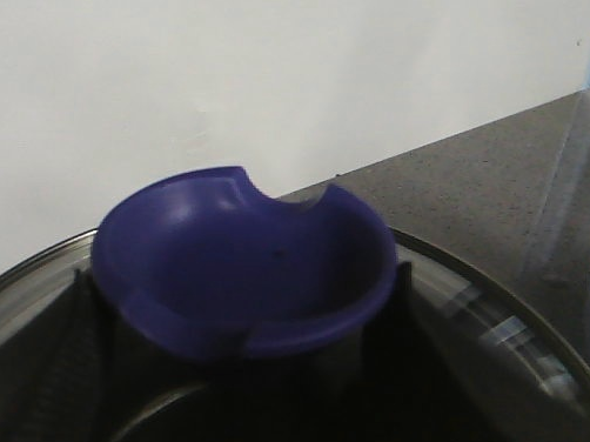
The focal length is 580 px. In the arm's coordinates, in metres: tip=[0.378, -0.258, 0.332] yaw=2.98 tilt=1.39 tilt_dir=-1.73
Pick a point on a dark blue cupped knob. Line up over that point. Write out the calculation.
Dark blue cupped knob: at (243, 267)
Where the gripper would land: (241, 309)
Offset right in the image ≈ 0.000 m
Offset up in the image ≈ 0.005 m
Image right, in the arm's axes = (cos(yaw), sin(yaw)) = (cos(2.98), sin(2.98)) = (-0.987, 0.161)
Image up, in the arm's axes = (-sin(yaw), cos(yaw)) = (-0.161, -0.987)
Move = offset right · image right + offset up · image up = 0.000 · (-0.987, 0.161) + 0.005 · (-0.161, -0.987) = (-0.001, -0.005) m
Goal = tip + move = (0.378, -0.258) + (-0.001, -0.005) = (0.377, -0.263) m
Length of the move = √((-0.001)² + (-0.005)²) = 0.005 m
Already lined up (within 0.02 m)? 0.005 < 0.02, so yes
